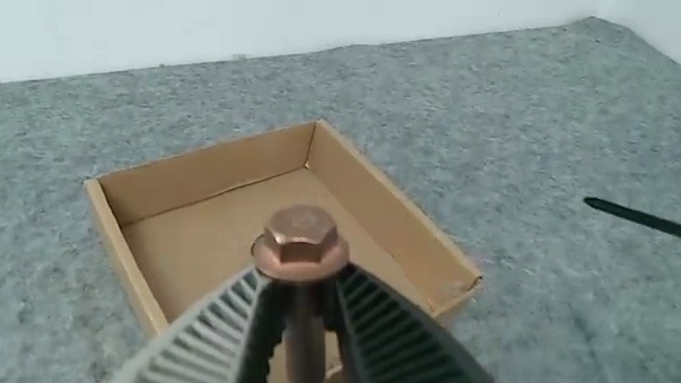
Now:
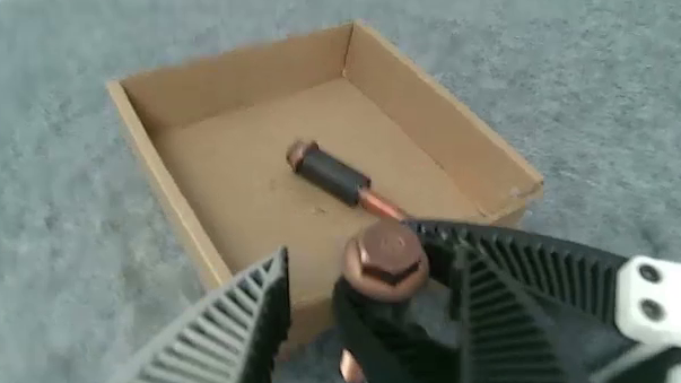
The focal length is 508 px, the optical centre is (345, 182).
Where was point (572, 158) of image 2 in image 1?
[510, 247]
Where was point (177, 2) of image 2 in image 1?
[153, 93]
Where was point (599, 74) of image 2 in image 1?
[535, 166]
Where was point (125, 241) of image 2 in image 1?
[96, 334]
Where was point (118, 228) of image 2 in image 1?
[87, 322]
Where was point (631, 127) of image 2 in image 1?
[564, 217]
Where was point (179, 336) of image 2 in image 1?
on the gripper
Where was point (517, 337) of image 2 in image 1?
on the gripper
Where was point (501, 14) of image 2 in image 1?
[451, 108]
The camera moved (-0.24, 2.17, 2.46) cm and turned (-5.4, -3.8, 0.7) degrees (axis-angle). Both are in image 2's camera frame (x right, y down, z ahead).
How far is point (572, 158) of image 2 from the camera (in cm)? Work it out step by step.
Same point in image 1: (510, 247)
Lens distortion: small
Corrected for the turn = (510, 247) rotated by (5.4, 3.8, -0.7) degrees = (547, 197)
Parallax in y = 197 − 158 = 39 px
Pixels from centre = 197 − 182 = 15 px
Depth = (focal length × move down − pixels from centre × move ahead) / parallax = (508 × 2.17 − 15 × 2.46) / 39 = (1102.36 − 36.9) / 39 = 1065.46 / 39 = 27.3 cm
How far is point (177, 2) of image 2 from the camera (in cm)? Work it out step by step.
Same point in image 1: (153, 93)
Lens distortion: small
Corrected for the turn = (153, 93) rotated by (5.4, 3.8, -0.7) degrees = (186, 47)
Parallax in y = 47 − 2 = 45 px
Pixels from centre = 47 − 182 = -135 px
Depth = (focal length × move down − pixels from centre × move ahead) / parallax = (508 × 2.17 − (-135) × 2.46) / 45 = (1102.36 − (-332.1)) / 45 = 1434.46 / 45 = 31.9 cm
